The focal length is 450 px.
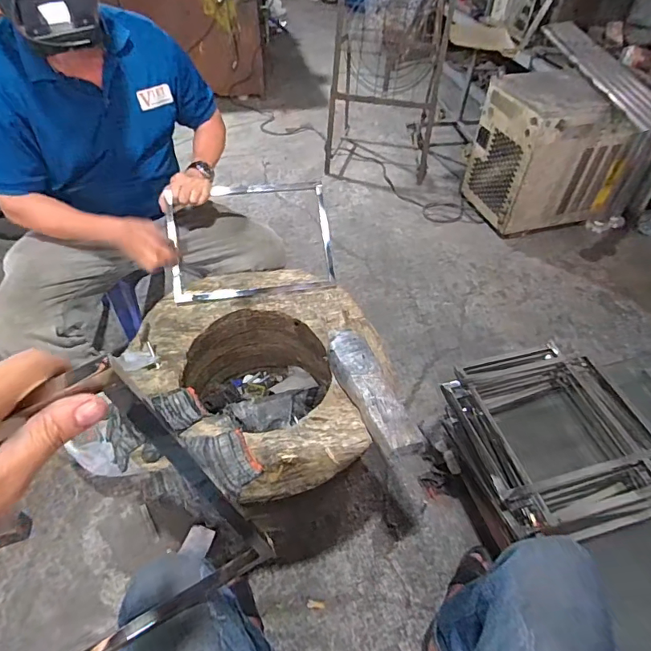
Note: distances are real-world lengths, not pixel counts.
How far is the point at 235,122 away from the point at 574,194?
185.7cm

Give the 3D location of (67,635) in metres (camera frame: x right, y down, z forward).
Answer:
(-0.532, 0.639, 0.935)

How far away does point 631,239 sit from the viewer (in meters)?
1.824

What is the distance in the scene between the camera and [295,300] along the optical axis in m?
1.034

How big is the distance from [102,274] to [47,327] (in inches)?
7.10

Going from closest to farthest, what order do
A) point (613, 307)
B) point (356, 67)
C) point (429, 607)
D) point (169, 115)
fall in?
point (429, 607), point (169, 115), point (613, 307), point (356, 67)

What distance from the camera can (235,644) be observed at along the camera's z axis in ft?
1.644

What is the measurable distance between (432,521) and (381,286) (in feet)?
2.734

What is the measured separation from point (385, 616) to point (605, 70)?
188.2 centimetres

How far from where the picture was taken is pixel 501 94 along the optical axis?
164.4 cm

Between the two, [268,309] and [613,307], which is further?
[613,307]

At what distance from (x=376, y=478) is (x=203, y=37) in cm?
247.9

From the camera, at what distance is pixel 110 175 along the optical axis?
1.008 metres

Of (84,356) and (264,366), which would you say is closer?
(84,356)

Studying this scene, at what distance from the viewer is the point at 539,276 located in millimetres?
1723

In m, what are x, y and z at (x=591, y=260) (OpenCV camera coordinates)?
(1.030, -0.250, 1.751)

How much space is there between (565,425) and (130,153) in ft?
3.735

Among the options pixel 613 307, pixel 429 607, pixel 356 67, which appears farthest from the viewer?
pixel 356 67

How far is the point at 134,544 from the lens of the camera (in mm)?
1039

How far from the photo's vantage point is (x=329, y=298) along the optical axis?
40.96 inches

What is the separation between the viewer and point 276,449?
781mm

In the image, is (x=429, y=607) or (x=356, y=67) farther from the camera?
(x=356, y=67)

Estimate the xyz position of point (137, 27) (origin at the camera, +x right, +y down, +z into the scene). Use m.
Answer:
(-0.396, -0.629, 0.956)
